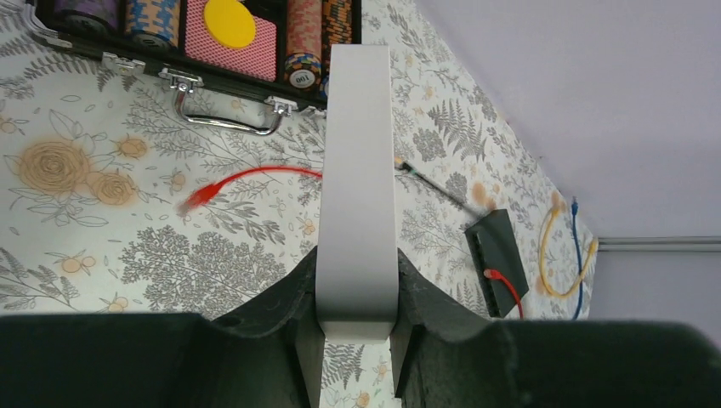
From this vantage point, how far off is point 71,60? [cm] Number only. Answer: 29.4
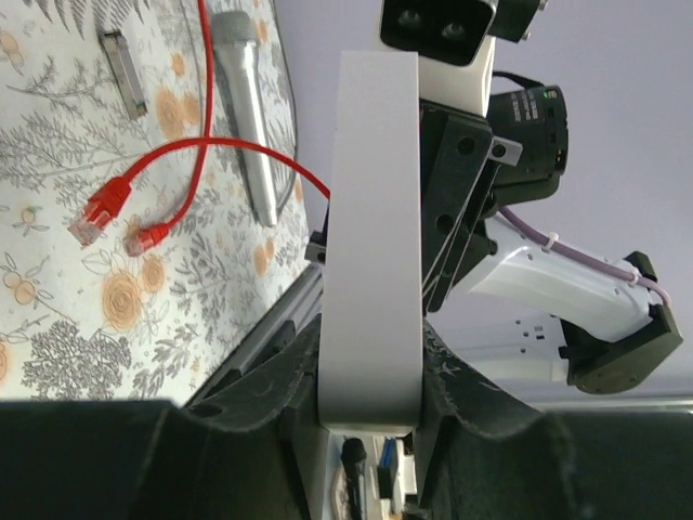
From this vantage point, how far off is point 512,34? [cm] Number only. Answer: 17.8
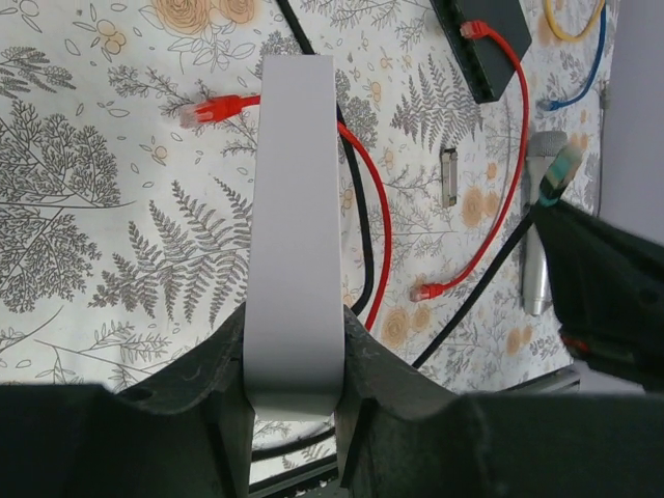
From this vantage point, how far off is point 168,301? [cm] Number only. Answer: 27.8
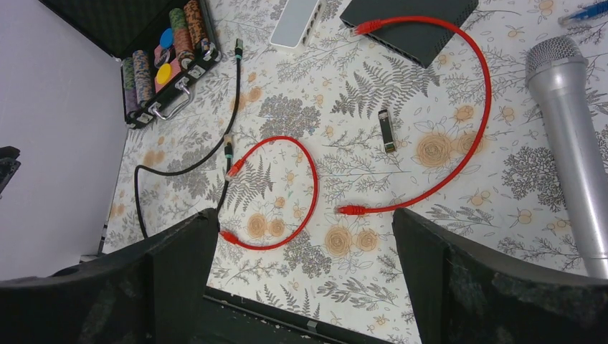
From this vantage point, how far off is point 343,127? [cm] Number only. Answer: 45.8
